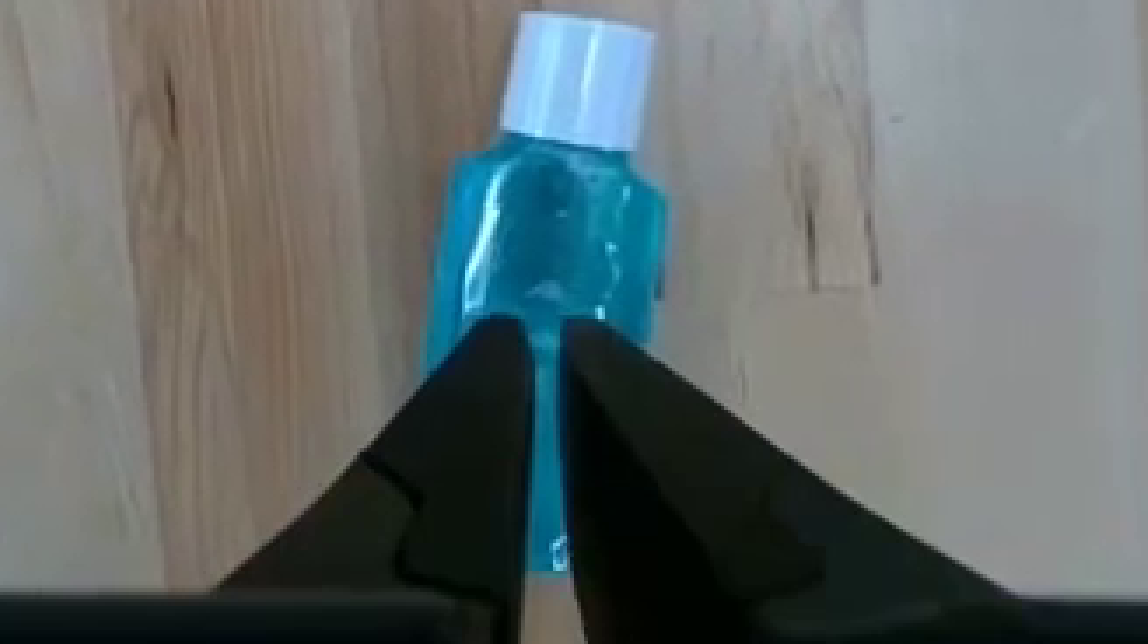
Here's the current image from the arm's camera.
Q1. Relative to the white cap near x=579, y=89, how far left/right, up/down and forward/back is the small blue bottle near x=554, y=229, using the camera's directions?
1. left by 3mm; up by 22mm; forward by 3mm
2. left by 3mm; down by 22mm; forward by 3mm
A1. 2.

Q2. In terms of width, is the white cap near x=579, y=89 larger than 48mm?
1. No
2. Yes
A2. 1.

